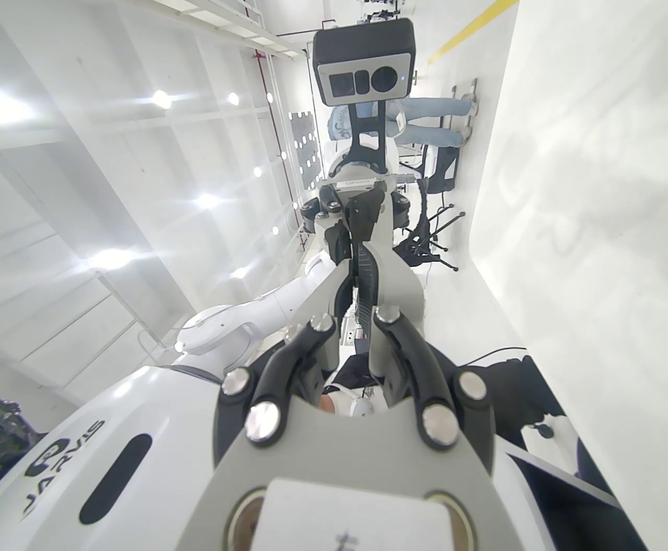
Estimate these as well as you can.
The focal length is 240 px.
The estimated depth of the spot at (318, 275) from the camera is 0.53 meters.
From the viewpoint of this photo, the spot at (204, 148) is 4.27 meters away.
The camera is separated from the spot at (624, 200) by 0.19 meters.
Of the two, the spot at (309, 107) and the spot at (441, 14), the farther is the spot at (309, 107).
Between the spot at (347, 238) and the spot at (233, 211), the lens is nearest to the spot at (347, 238).
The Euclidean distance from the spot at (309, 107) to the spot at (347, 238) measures 7.67 meters.
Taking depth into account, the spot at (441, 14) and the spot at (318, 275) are 4.25 meters apart.
